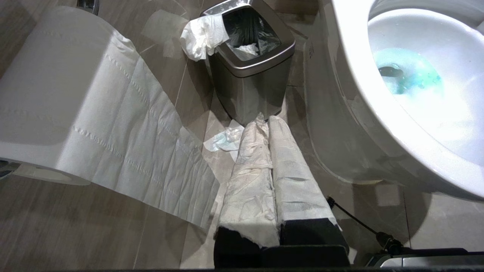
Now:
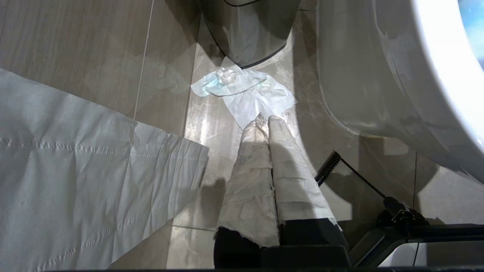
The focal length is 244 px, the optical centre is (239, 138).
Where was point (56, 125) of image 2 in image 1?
[157, 104]
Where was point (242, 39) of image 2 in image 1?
[245, 104]
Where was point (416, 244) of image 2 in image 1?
[402, 258]
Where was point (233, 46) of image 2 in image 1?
[238, 111]
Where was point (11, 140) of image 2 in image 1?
[146, 100]
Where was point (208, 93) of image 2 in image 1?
[218, 148]
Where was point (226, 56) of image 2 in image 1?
[233, 119]
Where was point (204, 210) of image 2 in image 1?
[211, 252]
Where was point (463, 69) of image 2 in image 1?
[385, 101]
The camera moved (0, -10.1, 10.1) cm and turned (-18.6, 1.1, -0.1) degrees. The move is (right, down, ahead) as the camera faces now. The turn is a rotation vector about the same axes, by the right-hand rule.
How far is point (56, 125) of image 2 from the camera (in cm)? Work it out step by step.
Same point in image 1: (157, 104)
Lens distortion: small
Corrected for the turn = (157, 104) rotated by (18.6, -1.1, 0.1) degrees = (143, 15)
Disparity in y = 15 - 125 = -110 px
Pixels from centre = 15 - 138 = -123 px
Depth = (focal length * move down - pixels from centre * move ahead) / disparity = (244 * (-10.1) - (-123) * 10.1) / (-110) = (-2464.4 - (-1242.3)) / (-110) = -1222.1 / (-110) = 11.1 cm
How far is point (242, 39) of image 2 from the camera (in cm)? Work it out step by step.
Same point in image 1: (245, 104)
Lens distortion: small
Corrected for the turn = (245, 104) rotated by (18.6, -1.1, 0.1) degrees = (241, 16)
Disparity in y = 16 - 39 = -23 px
Pixels from centre = 16 - 138 = -122 px
Depth = (focal length * move down - pixels from centre * move ahead) / disparity = (244 * (-10.1) - (-122) * 10.1) / (-23) = (-2464.4 - (-1232.2)) / (-23) = -1232.2 / (-23) = 53.6 cm
